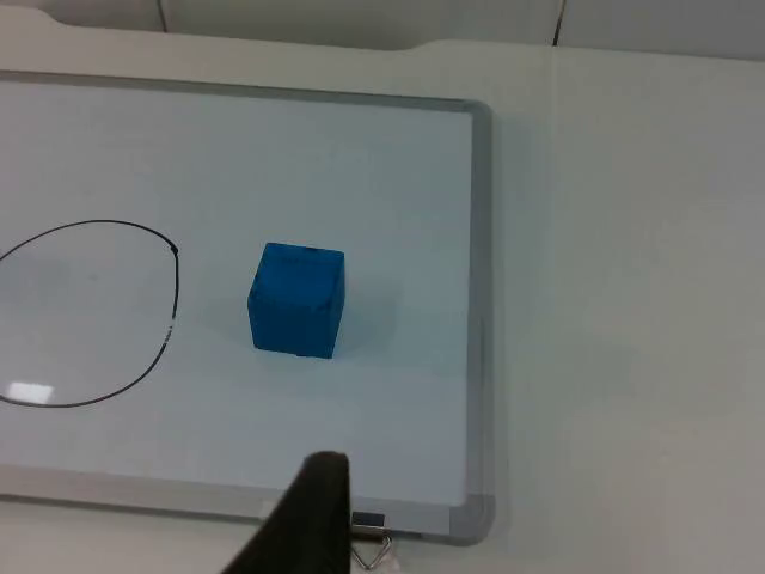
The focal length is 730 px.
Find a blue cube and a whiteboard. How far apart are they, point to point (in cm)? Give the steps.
Blue cube: pixel (295, 299), depth ≈ 41.8 cm
Whiteboard: pixel (163, 190), depth ≈ 55.3 cm
Gap in the image plane ≈ 14.3 cm
Depth gap = 55.3 − 41.8 = 13.5 cm
Distance = √(gap in the image plane² + depth gap²) = √(14.3² + 13.5²) = 19.7 cm
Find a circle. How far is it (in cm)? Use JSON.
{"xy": [89, 287], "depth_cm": 49.1}
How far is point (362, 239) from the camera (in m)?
0.520
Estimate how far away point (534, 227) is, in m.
0.535
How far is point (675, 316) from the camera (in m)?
0.481
